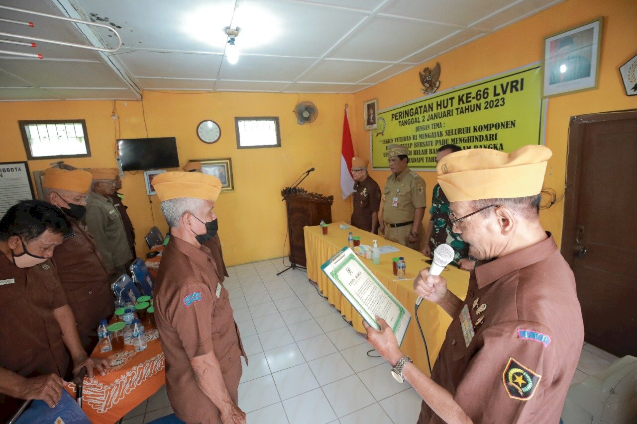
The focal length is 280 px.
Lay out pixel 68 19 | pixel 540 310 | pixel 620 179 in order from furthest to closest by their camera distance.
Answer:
pixel 620 179, pixel 68 19, pixel 540 310

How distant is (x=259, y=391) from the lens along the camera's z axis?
224 centimetres

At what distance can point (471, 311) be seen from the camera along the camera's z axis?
895 mm

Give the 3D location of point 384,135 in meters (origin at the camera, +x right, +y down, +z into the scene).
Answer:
(1.08, -1.24, 4.53)

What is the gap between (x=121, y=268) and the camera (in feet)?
11.1

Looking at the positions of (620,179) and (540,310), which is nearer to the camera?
(540,310)

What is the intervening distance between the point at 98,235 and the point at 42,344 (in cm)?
199

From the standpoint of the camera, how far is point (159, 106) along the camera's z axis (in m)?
4.21

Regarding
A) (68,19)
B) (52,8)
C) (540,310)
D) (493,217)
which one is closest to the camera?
(540,310)

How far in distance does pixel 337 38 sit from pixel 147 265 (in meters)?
3.09

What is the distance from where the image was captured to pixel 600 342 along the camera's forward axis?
239 cm

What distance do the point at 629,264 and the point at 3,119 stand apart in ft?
22.5

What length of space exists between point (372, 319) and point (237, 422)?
83cm

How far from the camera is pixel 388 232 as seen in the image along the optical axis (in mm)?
3645

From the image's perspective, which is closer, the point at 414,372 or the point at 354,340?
the point at 414,372

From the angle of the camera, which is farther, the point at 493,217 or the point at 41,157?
the point at 41,157

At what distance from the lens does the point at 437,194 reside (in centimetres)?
272

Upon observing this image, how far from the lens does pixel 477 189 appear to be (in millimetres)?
824

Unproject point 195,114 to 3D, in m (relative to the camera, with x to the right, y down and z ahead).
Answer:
(-1.94, -1.55, 4.41)

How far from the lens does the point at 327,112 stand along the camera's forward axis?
5191 millimetres

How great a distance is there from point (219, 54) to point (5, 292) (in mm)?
2610

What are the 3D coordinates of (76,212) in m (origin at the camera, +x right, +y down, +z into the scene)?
(-1.93, 0.00, 2.23)

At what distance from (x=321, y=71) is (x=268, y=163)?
183cm
